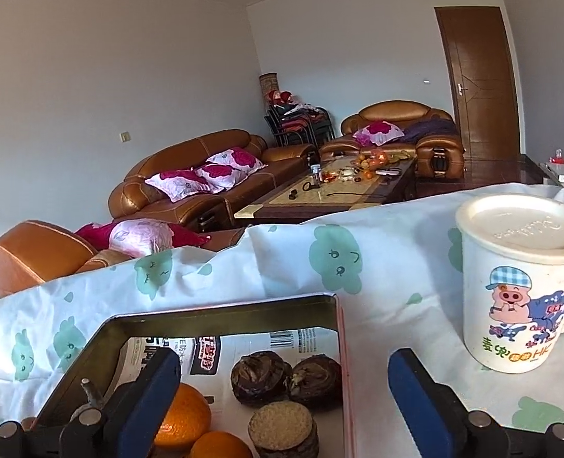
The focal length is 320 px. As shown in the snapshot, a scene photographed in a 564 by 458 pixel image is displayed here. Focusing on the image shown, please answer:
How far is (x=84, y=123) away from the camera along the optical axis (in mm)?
2241

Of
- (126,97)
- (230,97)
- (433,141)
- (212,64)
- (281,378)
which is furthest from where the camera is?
(230,97)

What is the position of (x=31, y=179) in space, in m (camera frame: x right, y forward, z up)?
(-1.886, 1.857, 0.438)

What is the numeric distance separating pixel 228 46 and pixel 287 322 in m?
4.434

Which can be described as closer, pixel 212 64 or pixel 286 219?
pixel 286 219

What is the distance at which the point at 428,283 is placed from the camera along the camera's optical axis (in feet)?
0.791

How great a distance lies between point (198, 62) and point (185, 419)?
155.34 inches

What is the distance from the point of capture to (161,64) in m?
2.908

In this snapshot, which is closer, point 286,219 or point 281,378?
point 281,378

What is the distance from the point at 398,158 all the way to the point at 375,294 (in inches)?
85.16

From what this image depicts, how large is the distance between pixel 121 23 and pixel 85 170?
1.587m

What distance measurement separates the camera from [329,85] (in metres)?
4.068

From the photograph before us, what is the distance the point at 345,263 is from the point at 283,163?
309.3 cm

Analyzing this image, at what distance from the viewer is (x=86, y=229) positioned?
1.649 m

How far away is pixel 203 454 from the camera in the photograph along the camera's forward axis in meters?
0.125

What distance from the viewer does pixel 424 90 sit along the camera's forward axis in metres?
3.548

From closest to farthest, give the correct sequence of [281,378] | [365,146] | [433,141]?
[281,378] → [433,141] → [365,146]

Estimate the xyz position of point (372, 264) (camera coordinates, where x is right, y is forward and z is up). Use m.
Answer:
(0.077, 0.261, -0.029)

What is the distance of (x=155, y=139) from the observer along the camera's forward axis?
113.98 inches

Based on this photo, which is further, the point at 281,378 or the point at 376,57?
the point at 376,57

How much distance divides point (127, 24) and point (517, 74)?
4495mm

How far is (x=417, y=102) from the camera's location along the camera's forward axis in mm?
3644

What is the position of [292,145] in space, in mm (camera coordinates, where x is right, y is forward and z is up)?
(122, 3811, 1027)
